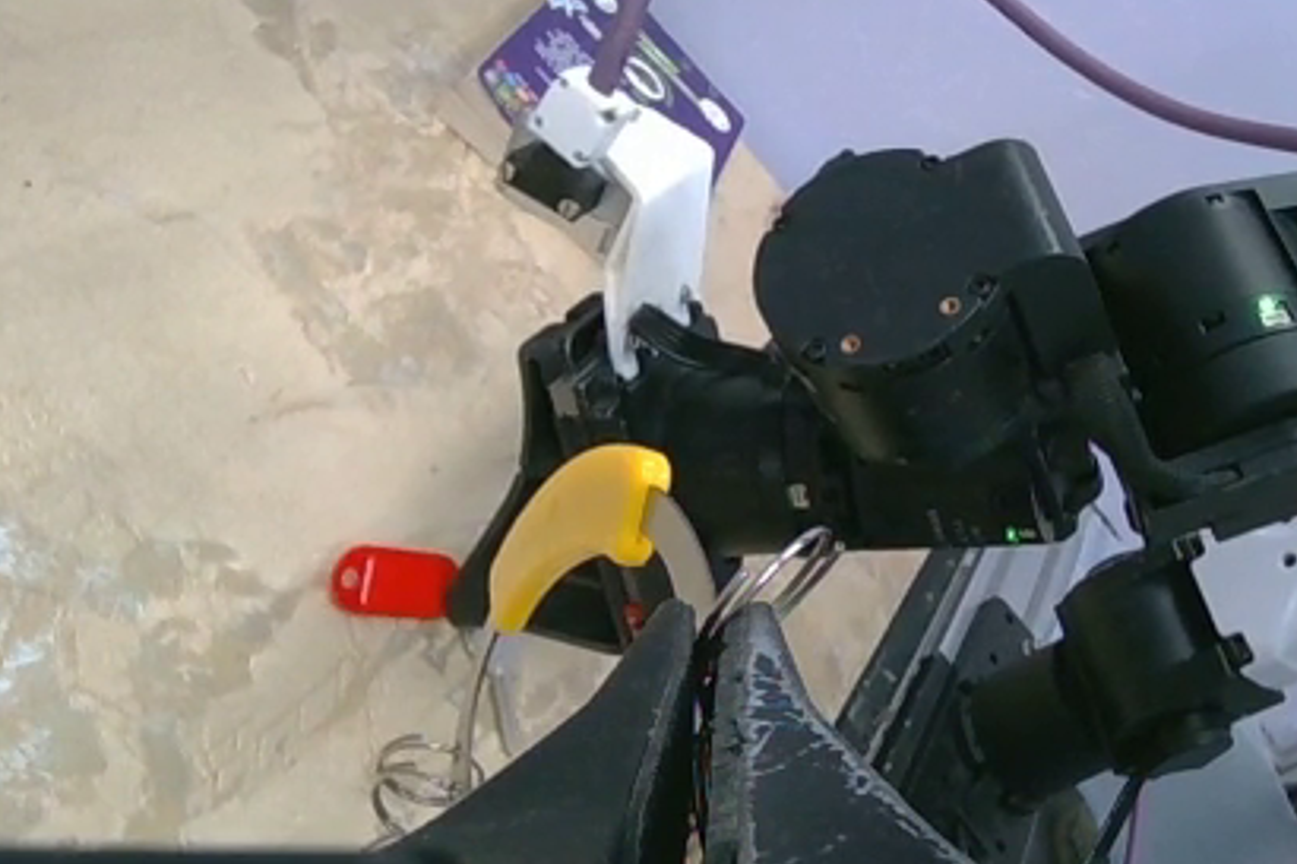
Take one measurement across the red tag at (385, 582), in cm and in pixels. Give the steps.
Actual size ≈ 3.7 cm
Edge pixels: (332, 577), (446, 588)
Size in pixels = sqrt((446 - 332)^2 + (588 - 577)^2) = 115 px
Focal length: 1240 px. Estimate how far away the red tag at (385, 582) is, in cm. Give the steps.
Distance from the camera = focal length * actual size / size in pixels = 1240 * 3.7 / 115 = 39.9 cm
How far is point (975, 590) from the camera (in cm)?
67.6
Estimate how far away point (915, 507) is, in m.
0.323
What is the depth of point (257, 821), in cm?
33.3
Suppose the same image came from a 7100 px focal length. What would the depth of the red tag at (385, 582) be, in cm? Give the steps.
Distance from the camera = focal length * actual size / size in pixels = 7100 * 3.7 / 115 = 228.4 cm
